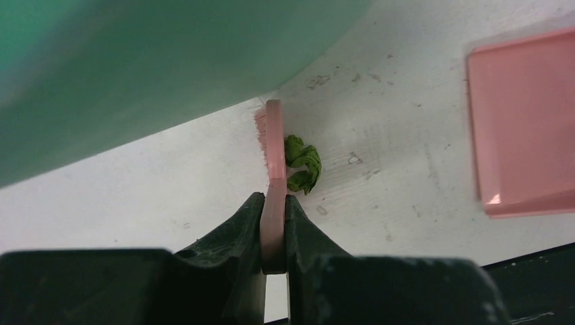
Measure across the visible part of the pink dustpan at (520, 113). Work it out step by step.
Physical span ≈ 15.6 cm
Edge pixels: (520, 39), (520, 215)
Span in the image = 215 - 39 = 176 px
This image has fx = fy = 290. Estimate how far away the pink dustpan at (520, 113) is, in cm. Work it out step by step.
Depth = focal length · physical span / span in the image = 290 · 15.6 / 176 = 25.7 cm
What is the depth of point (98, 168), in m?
0.304
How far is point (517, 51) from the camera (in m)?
0.240
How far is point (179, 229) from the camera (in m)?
0.312
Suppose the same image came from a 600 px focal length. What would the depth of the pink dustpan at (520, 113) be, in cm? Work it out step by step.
Depth = focal length · physical span / span in the image = 600 · 15.6 / 176 = 53.2 cm
